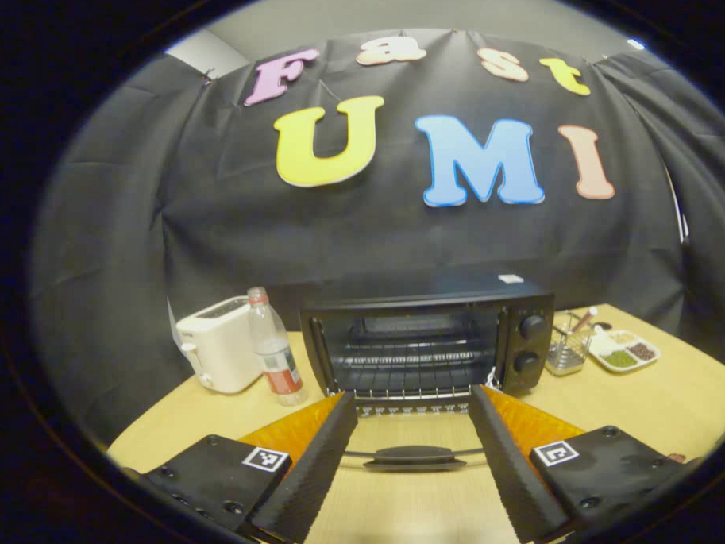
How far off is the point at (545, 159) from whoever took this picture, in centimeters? 54.5 centimeters.
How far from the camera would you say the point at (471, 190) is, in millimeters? 608 millimeters.
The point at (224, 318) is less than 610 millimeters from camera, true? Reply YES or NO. YES.
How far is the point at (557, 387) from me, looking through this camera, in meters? 0.297 meters.
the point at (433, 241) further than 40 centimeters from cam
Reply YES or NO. YES.
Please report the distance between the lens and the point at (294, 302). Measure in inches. 28.9 inches.
